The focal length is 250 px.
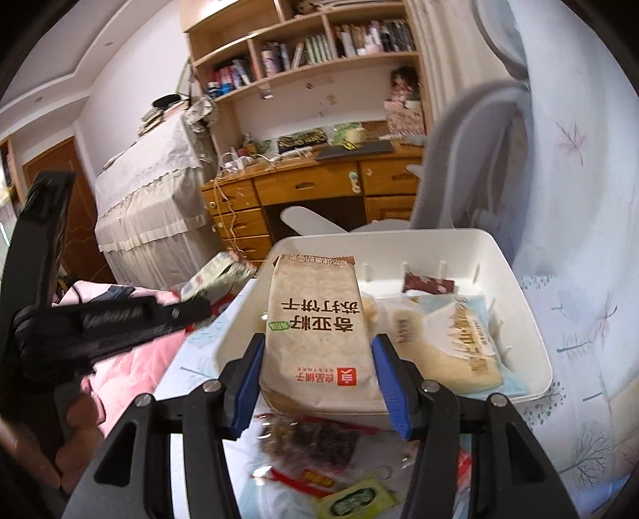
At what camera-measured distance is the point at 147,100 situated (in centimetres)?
109.9

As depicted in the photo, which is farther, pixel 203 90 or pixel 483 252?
pixel 203 90

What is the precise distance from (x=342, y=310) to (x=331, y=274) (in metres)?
0.031

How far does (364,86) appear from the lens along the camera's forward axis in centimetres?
106.9

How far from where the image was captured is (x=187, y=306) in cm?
14.8

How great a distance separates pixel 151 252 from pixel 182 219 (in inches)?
18.89

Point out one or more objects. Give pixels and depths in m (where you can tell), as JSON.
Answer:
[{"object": "dark nut pack", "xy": [316, 439], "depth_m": 0.187}, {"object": "green sachet", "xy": [356, 497]}, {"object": "tan cracker pack", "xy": [316, 319], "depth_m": 0.133}]

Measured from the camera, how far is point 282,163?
102.2cm

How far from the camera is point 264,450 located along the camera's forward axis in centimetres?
19.3

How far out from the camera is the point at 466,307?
8.60 inches

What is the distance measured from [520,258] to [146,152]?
1897 millimetres

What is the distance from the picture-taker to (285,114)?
1.287 metres

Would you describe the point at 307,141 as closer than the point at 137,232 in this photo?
Yes

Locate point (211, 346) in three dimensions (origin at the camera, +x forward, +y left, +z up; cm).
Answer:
(35.0, 17.3, -11.3)

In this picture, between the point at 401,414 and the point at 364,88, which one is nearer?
the point at 401,414

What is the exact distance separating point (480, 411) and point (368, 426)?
6.44 inches

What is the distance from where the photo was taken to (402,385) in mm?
81

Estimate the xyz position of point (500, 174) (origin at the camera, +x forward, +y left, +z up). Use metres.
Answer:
(0.493, -0.492, 0.276)
